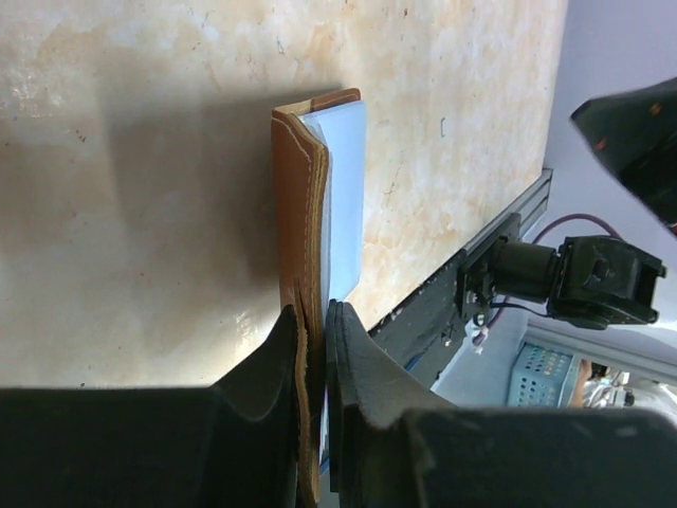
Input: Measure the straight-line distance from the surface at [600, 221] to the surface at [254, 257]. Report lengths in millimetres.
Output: 697 mm.
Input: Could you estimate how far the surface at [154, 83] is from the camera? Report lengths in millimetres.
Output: 144 mm.
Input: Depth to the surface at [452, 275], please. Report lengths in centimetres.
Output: 43.5 cm.
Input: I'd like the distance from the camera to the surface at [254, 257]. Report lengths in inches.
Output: 7.9 in.
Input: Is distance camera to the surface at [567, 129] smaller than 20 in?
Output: Nope.
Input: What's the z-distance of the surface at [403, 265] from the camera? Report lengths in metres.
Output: 0.341 m.
